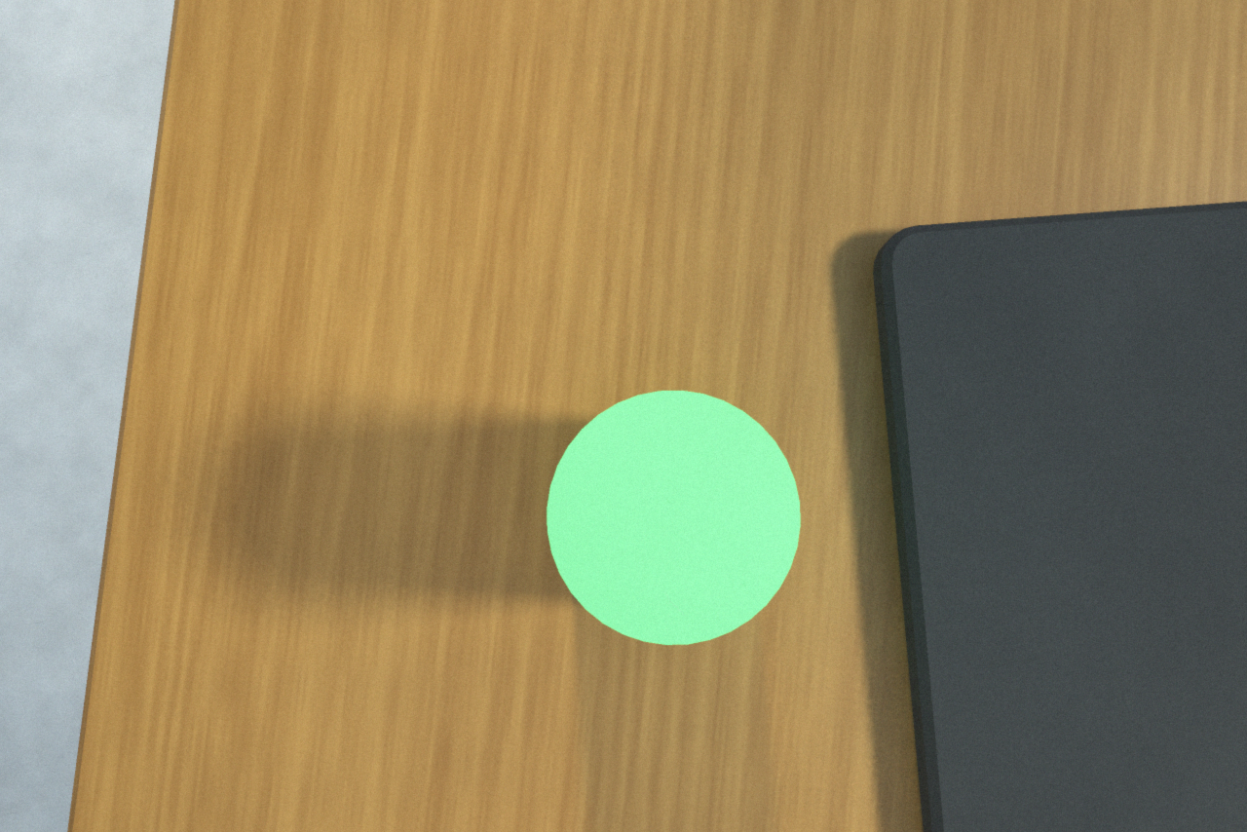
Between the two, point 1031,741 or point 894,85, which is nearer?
point 1031,741

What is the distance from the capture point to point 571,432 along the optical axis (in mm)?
261

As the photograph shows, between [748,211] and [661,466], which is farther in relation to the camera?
[748,211]

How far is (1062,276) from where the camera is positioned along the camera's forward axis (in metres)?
0.252

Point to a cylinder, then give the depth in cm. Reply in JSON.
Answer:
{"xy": [673, 517], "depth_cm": 18.5}

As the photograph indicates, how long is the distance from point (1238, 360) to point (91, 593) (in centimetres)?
91.0

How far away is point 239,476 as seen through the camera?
26.0 centimetres

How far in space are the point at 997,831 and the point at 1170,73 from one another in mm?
173

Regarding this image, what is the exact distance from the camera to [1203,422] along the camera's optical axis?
249 mm

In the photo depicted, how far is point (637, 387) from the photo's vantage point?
262mm

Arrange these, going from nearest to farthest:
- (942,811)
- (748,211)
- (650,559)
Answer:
(650,559) < (942,811) < (748,211)

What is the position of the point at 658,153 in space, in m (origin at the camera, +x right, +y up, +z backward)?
(0.008, 0.060, -0.266)

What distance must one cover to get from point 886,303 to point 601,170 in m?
0.070

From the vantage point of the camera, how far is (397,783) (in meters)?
0.256

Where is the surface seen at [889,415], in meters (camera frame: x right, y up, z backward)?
(0.058, 0.000, -0.256)

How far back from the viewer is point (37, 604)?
3.107ft

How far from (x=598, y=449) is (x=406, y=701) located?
0.332 ft

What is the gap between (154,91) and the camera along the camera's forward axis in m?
0.976
